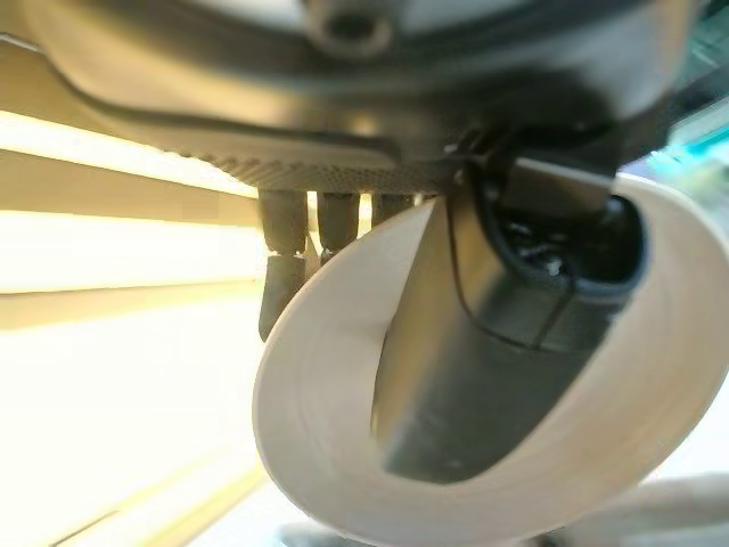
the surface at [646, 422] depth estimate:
148mm.
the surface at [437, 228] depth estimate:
77mm.
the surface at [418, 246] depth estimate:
94mm.
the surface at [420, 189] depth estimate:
77mm.
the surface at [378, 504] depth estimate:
152mm.
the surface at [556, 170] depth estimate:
57mm.
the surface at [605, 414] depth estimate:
153mm.
